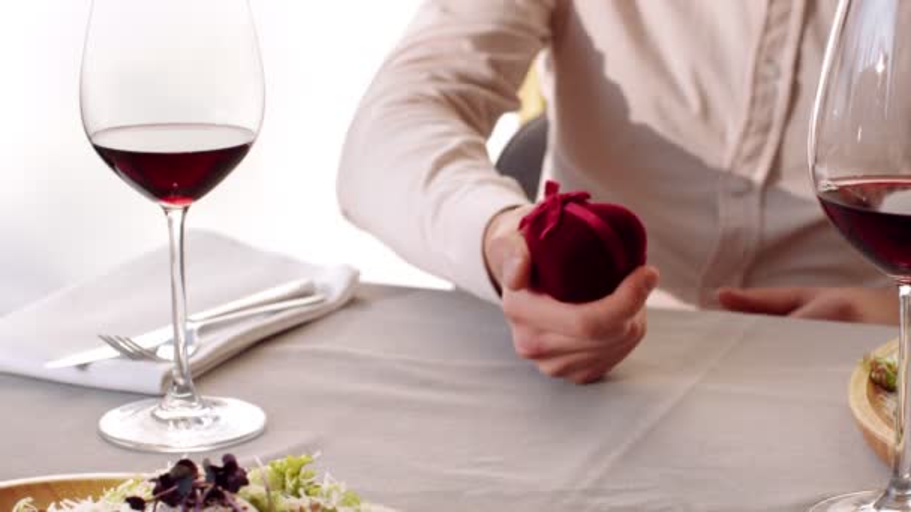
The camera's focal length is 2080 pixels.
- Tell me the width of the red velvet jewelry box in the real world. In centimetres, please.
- ~7 cm
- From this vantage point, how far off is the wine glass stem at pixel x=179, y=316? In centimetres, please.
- ~119 cm
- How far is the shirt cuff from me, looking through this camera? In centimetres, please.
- ~142 cm
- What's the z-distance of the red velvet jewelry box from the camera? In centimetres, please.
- ~125 cm
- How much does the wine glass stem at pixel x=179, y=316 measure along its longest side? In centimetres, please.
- ~12 cm
